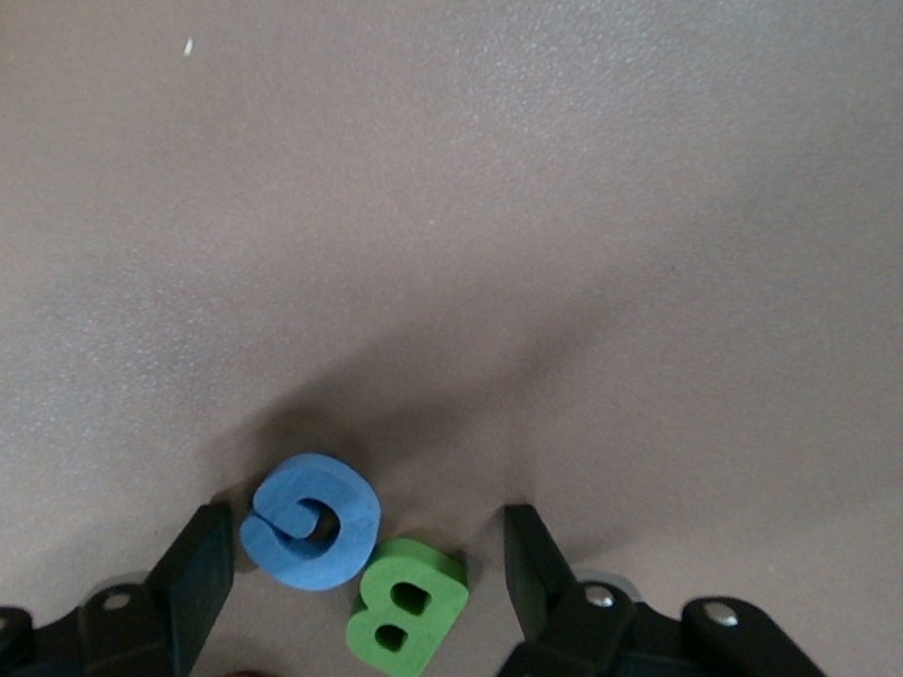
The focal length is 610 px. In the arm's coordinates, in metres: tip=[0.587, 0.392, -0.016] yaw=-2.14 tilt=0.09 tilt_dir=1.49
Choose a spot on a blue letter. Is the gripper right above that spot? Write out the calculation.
Blue letter: at (310, 521)
Going straight down, the gripper lands at: (366, 524)
Offset right in the image: about -0.011 m
Offset up in the image: about 0.010 m
Image right, in the arm's axes = (cos(yaw), sin(yaw)) = (cos(-2.14), sin(-2.14)) = (-0.539, -0.842)
Image up, in the arm's axes = (-sin(yaw), cos(yaw)) = (0.842, -0.539)
Move = offset right * image right + offset up * image up = -0.011 * (-0.539, -0.842) + 0.010 * (0.842, -0.539) = (0.014, 0.004) m
Goal = tip + move = (0.587, 0.392) + (0.014, 0.004) = (0.601, 0.396) m
Length of the move = sqrt(0.014^2 + 0.004^2) = 0.015 m
Lined up (within 0.02 m)? 0.015 < 0.02, so yes
